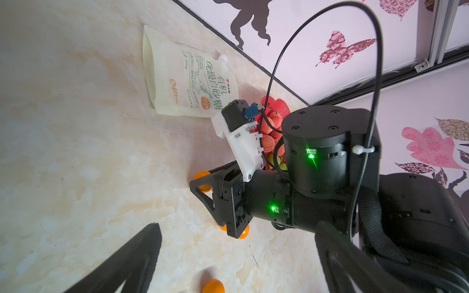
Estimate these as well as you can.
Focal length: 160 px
Right now, the white printed pouch at (187,81) is 26.1 centimetres from the gripper tips.
